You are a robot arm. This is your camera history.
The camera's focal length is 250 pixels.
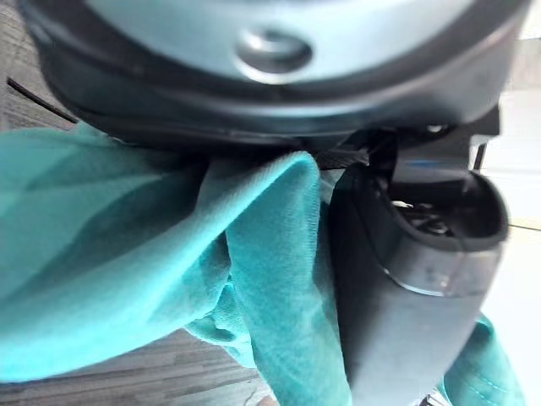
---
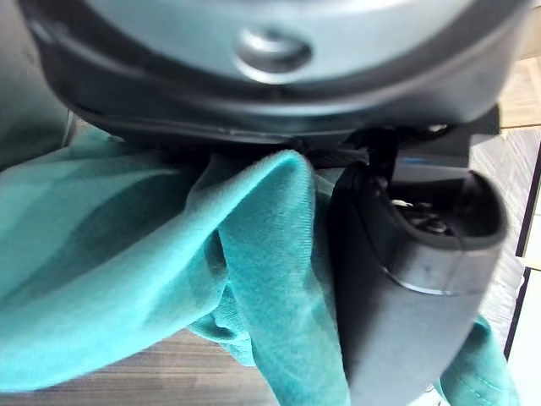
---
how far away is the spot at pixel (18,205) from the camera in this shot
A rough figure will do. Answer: About 6cm from the camera.
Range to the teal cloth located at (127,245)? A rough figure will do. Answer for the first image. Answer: Maybe 6cm.
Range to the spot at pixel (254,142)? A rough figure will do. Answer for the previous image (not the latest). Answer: Around 6cm.
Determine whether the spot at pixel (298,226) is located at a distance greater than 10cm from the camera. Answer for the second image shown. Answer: No
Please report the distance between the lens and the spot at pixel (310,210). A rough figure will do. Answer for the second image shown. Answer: 6cm, roughly.
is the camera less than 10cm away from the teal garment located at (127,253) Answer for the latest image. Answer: Yes
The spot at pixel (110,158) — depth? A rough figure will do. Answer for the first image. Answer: About 6cm.
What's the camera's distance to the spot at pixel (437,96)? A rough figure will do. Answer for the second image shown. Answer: I'd estimate 5cm.
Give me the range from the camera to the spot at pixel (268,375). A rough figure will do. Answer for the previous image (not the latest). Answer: Around 6cm.
